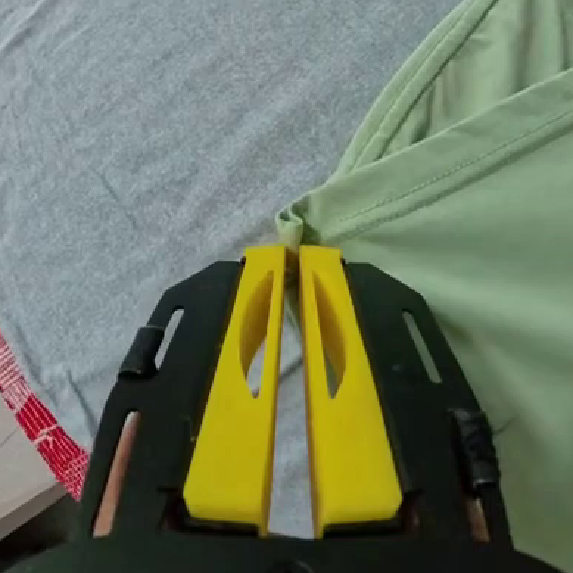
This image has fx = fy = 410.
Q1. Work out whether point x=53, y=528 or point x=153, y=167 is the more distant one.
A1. Of the pair point x=53, y=528 and point x=153, y=167, the one farther out is point x=53, y=528.

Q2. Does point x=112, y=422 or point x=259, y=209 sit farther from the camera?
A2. Between point x=112, y=422 and point x=259, y=209, the object deeper in the scene is point x=259, y=209.

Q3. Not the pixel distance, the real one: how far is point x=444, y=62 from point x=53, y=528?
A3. The distance separating point x=444, y=62 and point x=53, y=528 is roughly 1.703 m.

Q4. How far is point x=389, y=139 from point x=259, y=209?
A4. As the crow flies, point x=389, y=139 to point x=259, y=209 is 0.072 m.

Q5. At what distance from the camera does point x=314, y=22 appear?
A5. Measured from the camera, point x=314, y=22 is 0.194 m away.

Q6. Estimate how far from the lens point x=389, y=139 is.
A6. The estimated depth of point x=389, y=139 from the camera is 0.184 m.

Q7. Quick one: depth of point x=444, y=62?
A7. The depth of point x=444, y=62 is 0.169 m.

